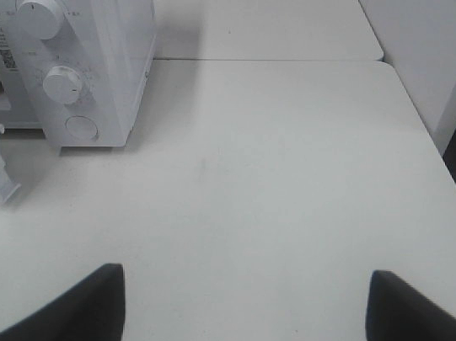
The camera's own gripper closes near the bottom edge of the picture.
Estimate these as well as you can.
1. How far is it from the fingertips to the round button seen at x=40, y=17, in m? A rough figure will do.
0.38 meters
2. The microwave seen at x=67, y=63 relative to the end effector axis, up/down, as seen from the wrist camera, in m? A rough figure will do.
0.04 meters up
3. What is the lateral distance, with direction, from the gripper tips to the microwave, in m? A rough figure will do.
0.18 meters to the left
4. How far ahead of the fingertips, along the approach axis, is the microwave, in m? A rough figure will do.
0.36 meters
